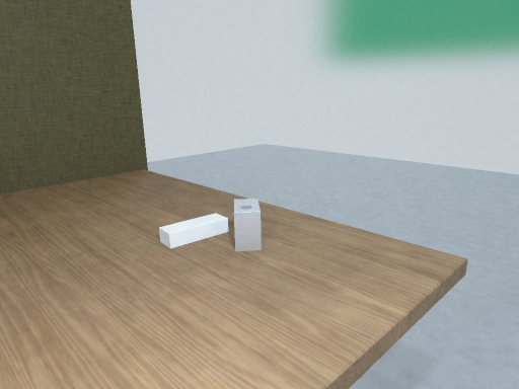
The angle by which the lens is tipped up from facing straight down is 74°.
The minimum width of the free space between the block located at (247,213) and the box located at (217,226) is 1.9 centimeters.
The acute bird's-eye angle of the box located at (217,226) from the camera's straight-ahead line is 52°.
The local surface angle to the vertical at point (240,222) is 0°.
